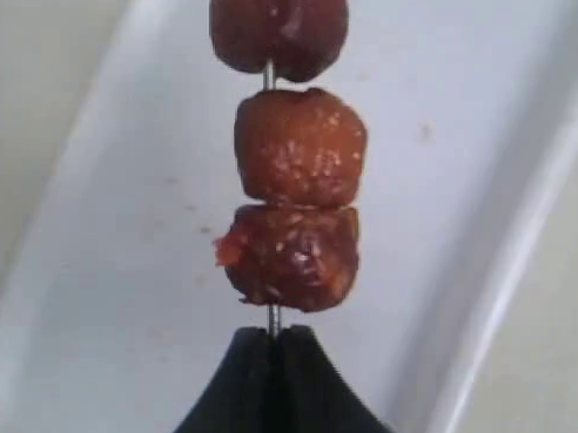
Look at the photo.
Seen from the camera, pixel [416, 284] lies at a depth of 174 millimetres.
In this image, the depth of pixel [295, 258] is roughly 104 millimetres.
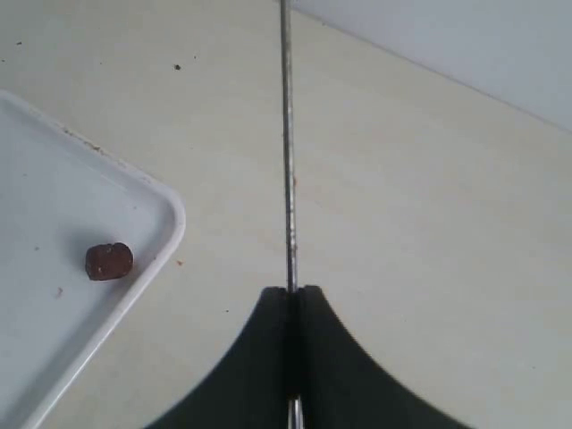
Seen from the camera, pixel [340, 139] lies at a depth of 328 millimetres.
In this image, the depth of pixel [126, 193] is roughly 294 millimetres.
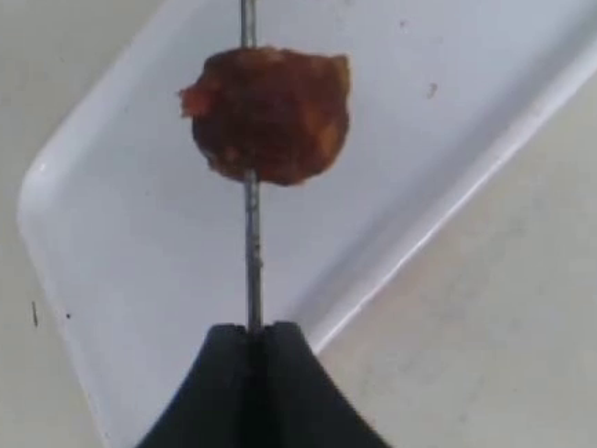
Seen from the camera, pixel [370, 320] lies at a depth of 222 millimetres.
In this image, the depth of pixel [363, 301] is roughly 217 millimetres.
